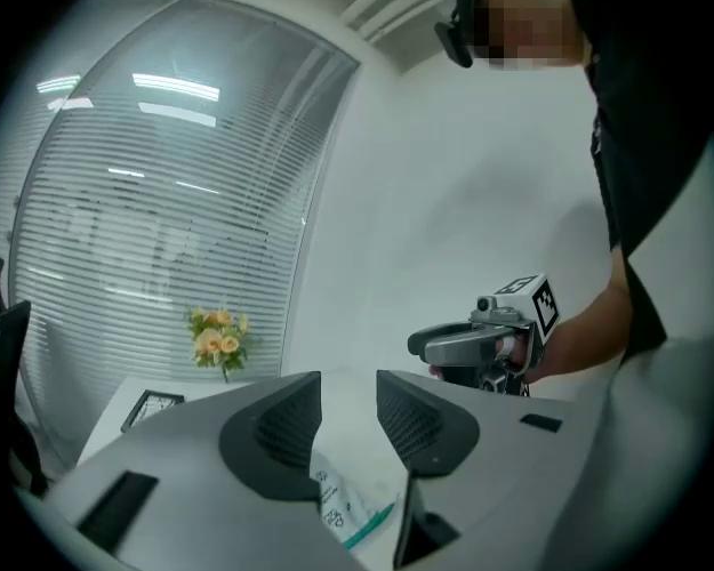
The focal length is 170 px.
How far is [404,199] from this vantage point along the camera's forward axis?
2.076 ft

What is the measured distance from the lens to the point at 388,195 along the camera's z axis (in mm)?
685

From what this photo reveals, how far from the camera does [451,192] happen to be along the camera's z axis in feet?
1.65

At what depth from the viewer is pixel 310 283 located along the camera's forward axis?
0.59 metres

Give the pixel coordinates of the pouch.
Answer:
(338,503)

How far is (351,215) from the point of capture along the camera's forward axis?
2.203 ft

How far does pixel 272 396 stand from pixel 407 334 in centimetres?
54.7

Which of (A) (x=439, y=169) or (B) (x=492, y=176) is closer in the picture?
(B) (x=492, y=176)

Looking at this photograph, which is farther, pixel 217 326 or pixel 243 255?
pixel 243 255

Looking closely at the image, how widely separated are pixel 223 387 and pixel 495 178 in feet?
3.43

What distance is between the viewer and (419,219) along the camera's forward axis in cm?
58.1

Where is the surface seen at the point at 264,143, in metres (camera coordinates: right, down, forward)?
(-0.313, -0.488, 0.444)

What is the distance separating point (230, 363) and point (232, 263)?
28.4 cm

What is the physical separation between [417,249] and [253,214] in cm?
55.5

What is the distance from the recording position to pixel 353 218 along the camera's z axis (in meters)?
0.68

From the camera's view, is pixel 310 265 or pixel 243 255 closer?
pixel 243 255

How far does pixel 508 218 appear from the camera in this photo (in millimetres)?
375

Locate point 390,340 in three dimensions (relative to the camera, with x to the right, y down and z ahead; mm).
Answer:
(120, 201, 599)
